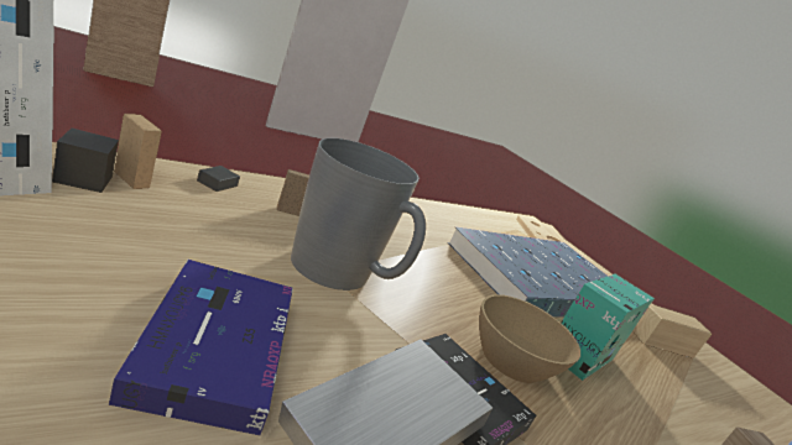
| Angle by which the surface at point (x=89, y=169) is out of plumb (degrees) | 0 |
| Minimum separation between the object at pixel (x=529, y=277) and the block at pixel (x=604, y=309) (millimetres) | 27 |
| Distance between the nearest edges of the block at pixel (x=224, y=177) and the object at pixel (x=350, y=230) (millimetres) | 108 |
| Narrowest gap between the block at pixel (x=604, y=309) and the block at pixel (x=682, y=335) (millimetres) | 83 |
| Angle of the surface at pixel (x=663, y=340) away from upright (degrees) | 0 |
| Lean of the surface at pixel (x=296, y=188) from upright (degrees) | 0 |
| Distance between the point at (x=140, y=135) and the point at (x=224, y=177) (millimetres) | 94 |
